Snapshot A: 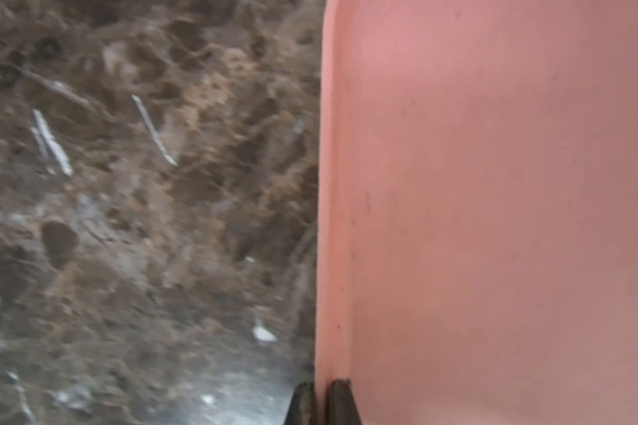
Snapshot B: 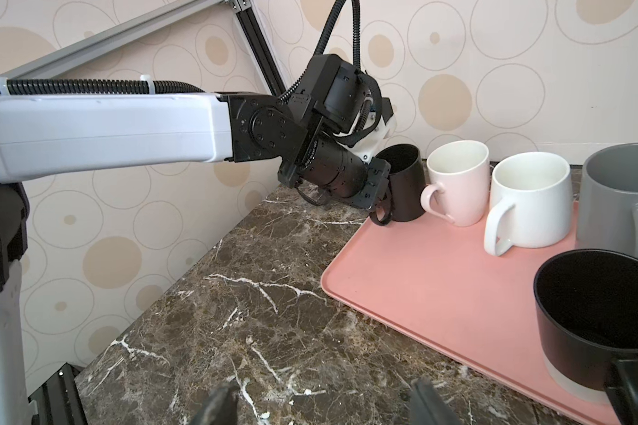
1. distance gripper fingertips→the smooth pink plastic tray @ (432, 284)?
36.0cm.
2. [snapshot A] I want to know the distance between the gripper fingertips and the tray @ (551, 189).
8.8cm.
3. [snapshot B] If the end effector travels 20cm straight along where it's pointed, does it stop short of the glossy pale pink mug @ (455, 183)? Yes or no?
Yes.
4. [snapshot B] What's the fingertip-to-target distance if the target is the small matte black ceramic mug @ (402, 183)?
42.7cm.
